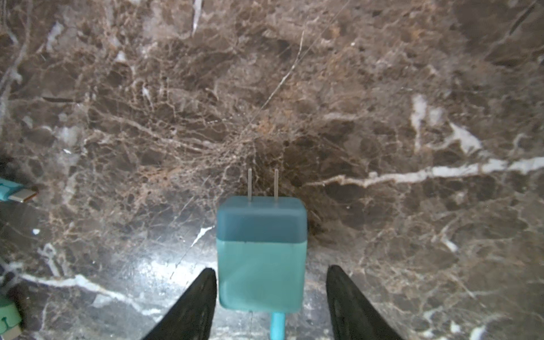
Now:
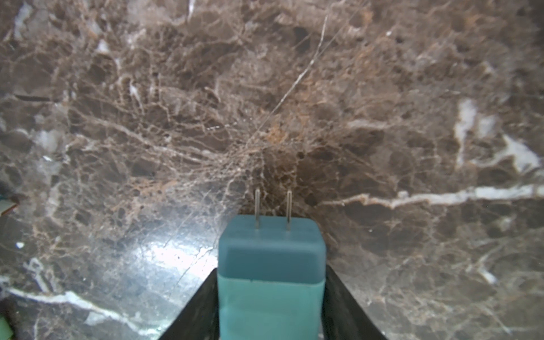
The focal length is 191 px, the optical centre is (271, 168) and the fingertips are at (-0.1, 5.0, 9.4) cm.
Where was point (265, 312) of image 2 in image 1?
[257, 271]
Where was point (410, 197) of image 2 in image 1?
[379, 177]
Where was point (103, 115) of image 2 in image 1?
[118, 113]
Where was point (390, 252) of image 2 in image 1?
[365, 226]
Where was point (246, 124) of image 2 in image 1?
[240, 118]
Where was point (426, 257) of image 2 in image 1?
[397, 230]
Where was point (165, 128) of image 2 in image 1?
[171, 123]
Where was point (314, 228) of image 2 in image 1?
[298, 202]
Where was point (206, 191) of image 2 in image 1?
[206, 176]
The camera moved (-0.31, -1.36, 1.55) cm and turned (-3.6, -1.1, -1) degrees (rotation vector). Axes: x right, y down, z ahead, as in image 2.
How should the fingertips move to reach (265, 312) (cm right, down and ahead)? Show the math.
In image 1: (257, 271)
Lens distortion: small
Without the rotation = (257, 271) rotated by (3.6, 1.1, 1) degrees = (259, 256)
Disparity in y = 256 - 312 = -56 px
Pixels from centre = 256 - 168 = 88 px
Depth = (focal length · move down - pixels from centre · move ahead) / disparity = (191 · (-1.36) - 88 · 1.55) / (-56) = (-259.76 - 136.4) / (-56) = -396.16 / (-56) = 7.1 cm
Right of the camera ≈ -0.3 cm
Down from the camera ≈ 5.0 cm
From the fingertips = (right, down, depth) - fingertips = (-0.3, 5.0, 7.1) - (-0.1, 5.0, 9.4) = (-0.2, 0.0, -2.3) cm
Would closing now pinch that exact spot? maybe
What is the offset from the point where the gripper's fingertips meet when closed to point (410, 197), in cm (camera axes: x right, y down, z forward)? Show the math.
In image 1: (379, 177)
Lens distortion: small
Without the rotation = (379, 177) rotated by (3.6, 1.1, 1) degrees = (384, 167)
Disparity in y = 167 - 197 = -30 px
Pixels from centre = 167 - 168 = -1 px
Depth = (focal length · move down - pixels from centre · move ahead) / disparity = (191 · (-1.36) - (-1) · 1.55) / (-30) = (-259.76 - (-1.55)) / (-30) = -258.21 / (-30) = 8.6 cm
Right of the camera = (x - centre x) · depth / focal length = (410 - 271) · 8.6 / 191 = 6.3 cm
Down from the camera = (y - centre y) · depth / focal length = (197 - 168) · 8.6 / 191 = 1.3 cm
From the fingertips = (right, down, depth) - fingertips = (6.3, 1.3, 8.6) - (-0.1, 5.0, 9.4) = (6.4, -3.7, -0.8) cm
Would closing now pinch that exact spot? no
